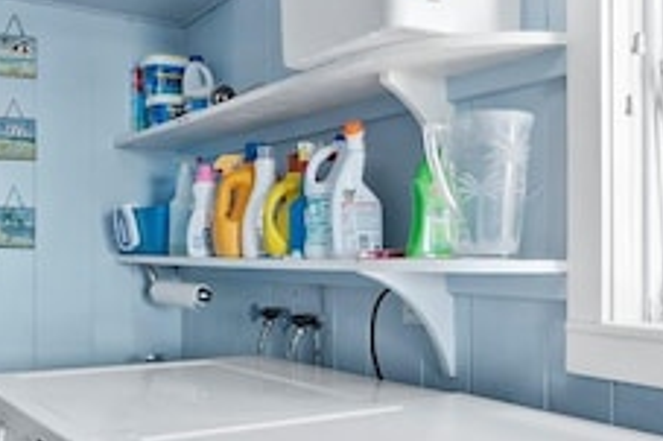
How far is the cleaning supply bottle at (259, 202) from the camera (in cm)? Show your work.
Edge pixels: (268, 146), (248, 259)
True span ≈ 25.8 cm
Span in the image = sqrt((268 - 248)^2 + (259 - 146)^2) = 115 px
Focal length ≈ 840 px
Depth = focal length * true span / span in the image = 840 * 25.8 / 115 = 188.5 cm
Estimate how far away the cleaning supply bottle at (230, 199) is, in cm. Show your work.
Edge pixels: (236, 153), (229, 258)
True span ≈ 24.9 cm
Span in the image = sqrt((236 - 229)^2 + (258 - 153)^2) = 105 px
Depth = focal length * true span / span in the image = 840 * 24.9 / 105 = 199.2 cm
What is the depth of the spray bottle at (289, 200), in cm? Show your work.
Edge pixels: (297, 146), (289, 256)
True span ≈ 23.5 cm
Span in the image = sqrt((297 - 289)^2 + (256 - 146)^2) = 110 px
Depth = focal length * true span / span in the image = 840 * 23.5 / 110 = 179.5 cm
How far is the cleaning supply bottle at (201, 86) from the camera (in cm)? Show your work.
Edge pixels: (197, 55), (199, 109)
True span ≈ 15.6 cm
Span in the image = sqrt((199 - 197)^2 + (109 - 55)^2) = 54 px
Depth = focal length * true span / span in the image = 840 * 15.6 / 54 = 242.7 cm
